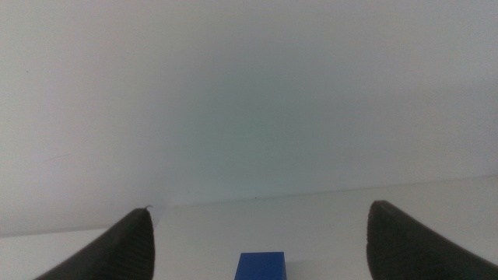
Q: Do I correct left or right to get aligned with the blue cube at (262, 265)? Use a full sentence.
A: Horizontally, the blue cube at (262, 265) is offset from the gripper to the right.
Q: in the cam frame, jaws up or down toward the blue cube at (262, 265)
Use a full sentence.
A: In image space, the end effector points at the blue cube at (262, 265) after moving down.
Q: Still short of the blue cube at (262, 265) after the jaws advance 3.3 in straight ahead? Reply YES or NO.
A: YES
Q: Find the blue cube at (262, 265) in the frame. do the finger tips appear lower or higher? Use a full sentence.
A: In the frame, the finger tips appear higher than the blue cube at (262, 265).
